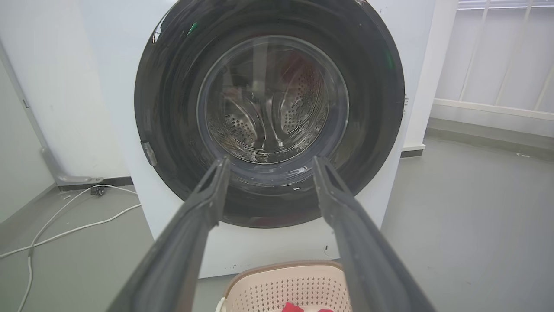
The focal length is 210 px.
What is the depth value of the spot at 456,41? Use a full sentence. The spot at 456,41 appears at a camera distance of 1382 mm.
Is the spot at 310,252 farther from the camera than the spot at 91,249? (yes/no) no
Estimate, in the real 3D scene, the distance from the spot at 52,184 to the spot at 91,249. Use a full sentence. Going straight from the spot at 52,184 to the spot at 91,249 covers 516 mm.
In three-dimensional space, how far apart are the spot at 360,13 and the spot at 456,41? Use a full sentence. A string stretched from the spot at 360,13 to the spot at 456,41 would measure 1605 mm.
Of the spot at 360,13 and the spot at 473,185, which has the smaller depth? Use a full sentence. Measured from the camera, the closer of the spot at 360,13 and the spot at 473,185 is the spot at 360,13.
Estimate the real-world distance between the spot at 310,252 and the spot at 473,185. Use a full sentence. The distance of the spot at 310,252 from the spot at 473,185 is about 955 mm.
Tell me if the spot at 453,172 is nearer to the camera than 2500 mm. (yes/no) yes
